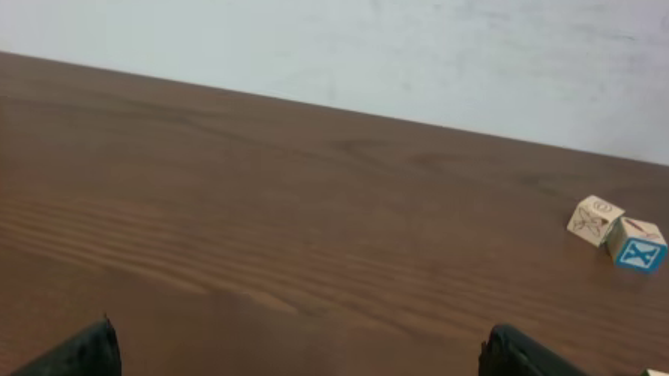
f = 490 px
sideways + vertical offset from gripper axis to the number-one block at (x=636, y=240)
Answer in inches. To line the gripper up with the number-one block at (x=636, y=240) in its own frame, it should move 10.7in right and 5.7in down.
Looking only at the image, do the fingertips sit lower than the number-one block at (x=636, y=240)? Yes.
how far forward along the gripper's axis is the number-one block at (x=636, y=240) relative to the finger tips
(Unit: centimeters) The approach-axis offset between the TCP and the number-one block at (x=636, y=240) is 25.9cm.
